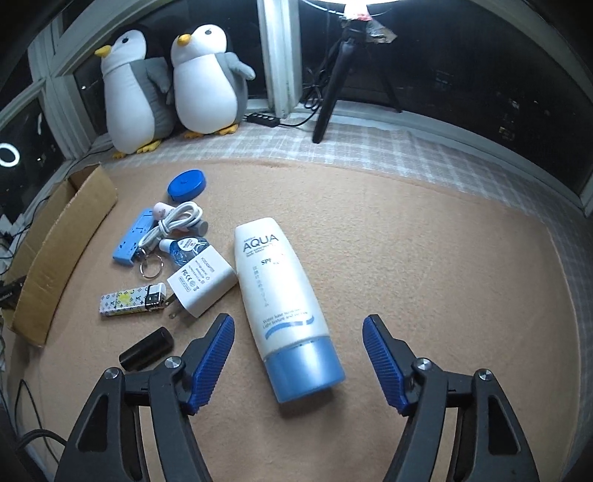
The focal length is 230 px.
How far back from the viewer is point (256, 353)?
0.147 m

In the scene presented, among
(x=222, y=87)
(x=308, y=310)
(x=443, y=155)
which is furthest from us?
(x=443, y=155)

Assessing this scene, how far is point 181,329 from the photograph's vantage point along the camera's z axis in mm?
158

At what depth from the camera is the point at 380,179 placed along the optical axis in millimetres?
242

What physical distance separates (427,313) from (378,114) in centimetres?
35.2

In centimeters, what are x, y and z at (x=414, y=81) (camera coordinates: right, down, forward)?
(20.9, -31.5, 27.7)

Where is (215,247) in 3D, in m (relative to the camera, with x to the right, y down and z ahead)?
(-0.075, -0.010, 0.199)

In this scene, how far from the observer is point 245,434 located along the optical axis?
0.115 m

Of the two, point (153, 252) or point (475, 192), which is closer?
point (153, 252)

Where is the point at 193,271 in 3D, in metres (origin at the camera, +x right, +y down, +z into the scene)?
(-0.078, 0.010, 0.159)

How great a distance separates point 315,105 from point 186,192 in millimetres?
276

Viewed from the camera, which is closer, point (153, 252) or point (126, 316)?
point (126, 316)

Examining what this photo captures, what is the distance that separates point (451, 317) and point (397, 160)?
0.712ft

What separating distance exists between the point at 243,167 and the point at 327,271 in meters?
0.178

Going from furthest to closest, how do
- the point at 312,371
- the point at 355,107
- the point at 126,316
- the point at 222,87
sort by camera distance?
the point at 355,107, the point at 222,87, the point at 126,316, the point at 312,371

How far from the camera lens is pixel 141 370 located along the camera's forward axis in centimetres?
13.6

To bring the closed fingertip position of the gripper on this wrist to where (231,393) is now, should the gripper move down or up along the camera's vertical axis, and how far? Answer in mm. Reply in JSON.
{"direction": "down", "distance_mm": 55}

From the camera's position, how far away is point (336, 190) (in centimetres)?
23.3

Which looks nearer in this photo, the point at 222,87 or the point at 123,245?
the point at 123,245

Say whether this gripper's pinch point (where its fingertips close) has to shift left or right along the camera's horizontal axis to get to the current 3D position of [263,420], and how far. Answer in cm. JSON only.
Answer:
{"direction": "left", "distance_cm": 2.3}

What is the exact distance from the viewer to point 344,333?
15.2 centimetres

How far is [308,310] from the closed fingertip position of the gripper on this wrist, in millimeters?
10

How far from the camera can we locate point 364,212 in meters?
0.214

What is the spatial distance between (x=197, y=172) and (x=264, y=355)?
0.228 m

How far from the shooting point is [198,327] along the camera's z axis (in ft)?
0.520

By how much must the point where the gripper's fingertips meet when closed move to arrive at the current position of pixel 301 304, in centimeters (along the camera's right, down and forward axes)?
(0.1, -0.8, 0.8)

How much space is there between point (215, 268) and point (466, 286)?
21.1 cm
